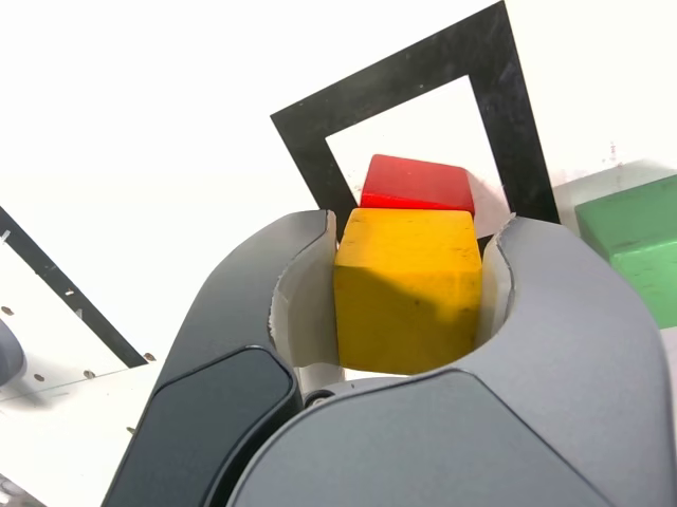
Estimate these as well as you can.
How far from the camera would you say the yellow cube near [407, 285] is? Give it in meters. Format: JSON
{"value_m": 0.111}
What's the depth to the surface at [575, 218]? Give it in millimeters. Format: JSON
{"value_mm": 175}
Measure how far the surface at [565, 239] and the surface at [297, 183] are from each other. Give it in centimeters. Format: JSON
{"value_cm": 12.4}
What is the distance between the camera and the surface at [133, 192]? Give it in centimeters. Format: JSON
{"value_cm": 20.9}
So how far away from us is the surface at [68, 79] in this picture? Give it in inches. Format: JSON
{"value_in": 7.2}
